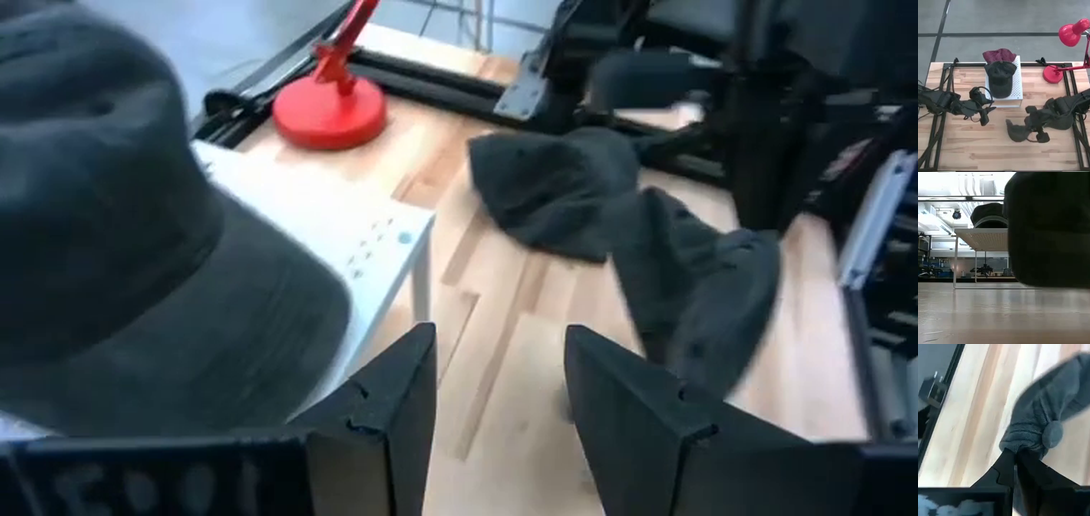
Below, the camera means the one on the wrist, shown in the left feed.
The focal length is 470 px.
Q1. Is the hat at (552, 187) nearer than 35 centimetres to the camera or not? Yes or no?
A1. No.

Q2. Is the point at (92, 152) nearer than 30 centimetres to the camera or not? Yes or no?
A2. Yes.

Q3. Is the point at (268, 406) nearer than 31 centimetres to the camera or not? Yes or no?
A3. Yes.

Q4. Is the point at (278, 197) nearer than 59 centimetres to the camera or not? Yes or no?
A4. Yes.

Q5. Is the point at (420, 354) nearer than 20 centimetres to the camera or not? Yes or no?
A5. Yes.

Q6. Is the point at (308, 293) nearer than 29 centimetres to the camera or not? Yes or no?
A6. Yes.

